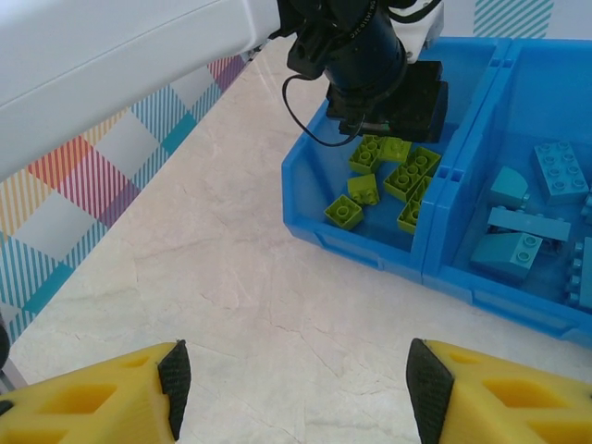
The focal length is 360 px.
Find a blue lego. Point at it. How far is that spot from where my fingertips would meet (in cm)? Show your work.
Where the fingertips would meet: pixel (297, 360), depth ≈ 9.3 cm
Blue lego: pixel (558, 170), depth ≈ 35.3 cm
Forward = object depth - fingertip depth = 35.3 - 9.3 = 26.0 cm
Right of the fingertips ≈ 26.0 cm
Down from the fingertips ≈ -8.7 cm
Straight-line distance = √(forward² + right² + down²) = √(26.0² + 26.0² + (-8.7)²) = 37.8 cm
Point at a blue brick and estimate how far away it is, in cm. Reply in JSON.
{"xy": [504, 221], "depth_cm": 33.4}
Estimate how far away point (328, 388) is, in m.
0.343
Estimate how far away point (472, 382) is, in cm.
6.7
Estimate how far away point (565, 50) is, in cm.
31.9
